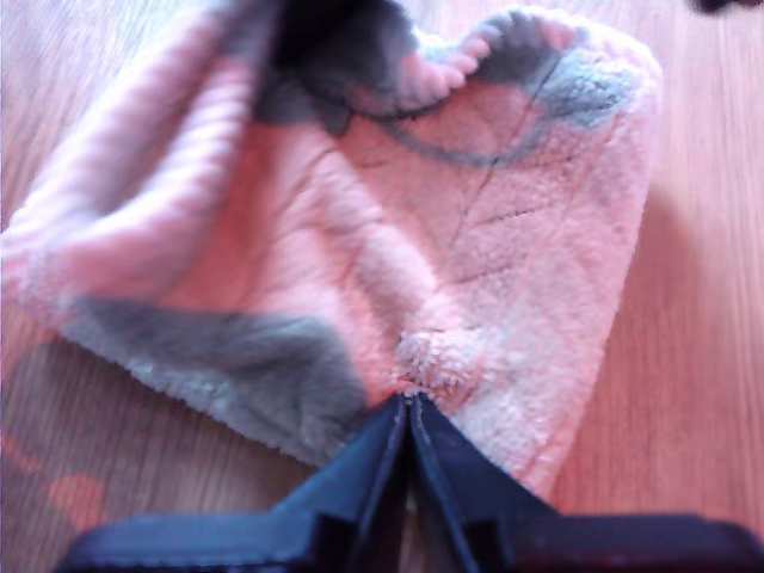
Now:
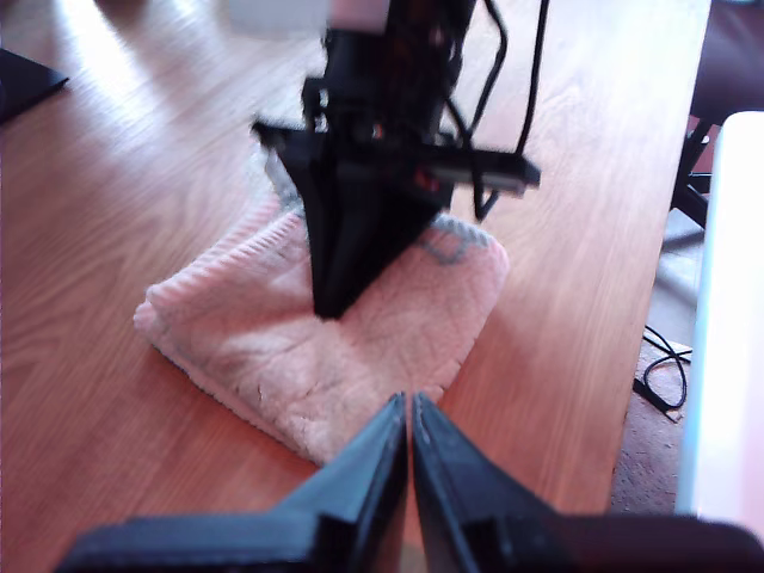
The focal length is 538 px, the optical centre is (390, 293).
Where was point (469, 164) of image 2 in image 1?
moved
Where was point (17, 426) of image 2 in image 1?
out of view
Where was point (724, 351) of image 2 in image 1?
out of view
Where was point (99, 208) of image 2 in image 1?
out of view
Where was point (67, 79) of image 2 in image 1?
out of view
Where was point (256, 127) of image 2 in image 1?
out of view
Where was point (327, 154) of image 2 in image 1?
out of view
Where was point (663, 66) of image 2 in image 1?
out of view
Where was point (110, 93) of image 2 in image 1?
out of view
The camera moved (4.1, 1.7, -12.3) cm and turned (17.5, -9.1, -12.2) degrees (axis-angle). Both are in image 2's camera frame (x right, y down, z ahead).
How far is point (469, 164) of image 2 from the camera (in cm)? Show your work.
Same point in image 1: it moved, so can't triangulate
Depth by eye ≈ 23.2 cm
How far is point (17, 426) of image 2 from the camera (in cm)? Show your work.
Same point in image 1: out of view, so can't triangulate
Depth by eye ≈ 24.4 cm
